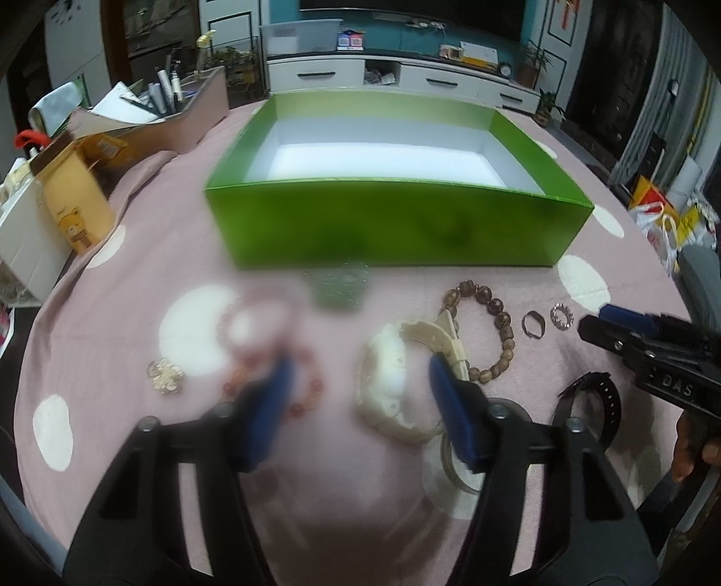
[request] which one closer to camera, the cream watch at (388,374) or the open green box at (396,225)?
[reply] the cream watch
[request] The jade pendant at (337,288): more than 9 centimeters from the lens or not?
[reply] yes
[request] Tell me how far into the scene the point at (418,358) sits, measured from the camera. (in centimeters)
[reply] about 16.0 centimeters
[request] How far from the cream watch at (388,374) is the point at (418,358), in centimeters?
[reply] about 5.1 centimeters
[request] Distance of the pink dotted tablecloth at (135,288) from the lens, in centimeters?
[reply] about 17.7 centimeters
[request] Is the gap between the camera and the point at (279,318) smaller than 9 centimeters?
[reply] no
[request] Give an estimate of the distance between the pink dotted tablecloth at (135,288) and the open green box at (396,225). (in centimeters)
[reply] about 21.5 centimeters
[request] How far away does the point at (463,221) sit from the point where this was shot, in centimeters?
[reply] about 16.4 centimeters
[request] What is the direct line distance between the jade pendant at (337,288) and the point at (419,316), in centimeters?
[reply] about 5.6 centimeters
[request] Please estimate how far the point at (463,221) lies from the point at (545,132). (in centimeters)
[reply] about 57.4 centimeters
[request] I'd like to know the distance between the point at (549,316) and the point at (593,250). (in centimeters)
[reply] about 14.3 centimeters
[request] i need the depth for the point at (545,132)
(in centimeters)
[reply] about 46.7 centimeters
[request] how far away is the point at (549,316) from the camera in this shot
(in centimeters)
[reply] about 18.0 centimeters
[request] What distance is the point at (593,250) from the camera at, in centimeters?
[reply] about 23.1 centimeters
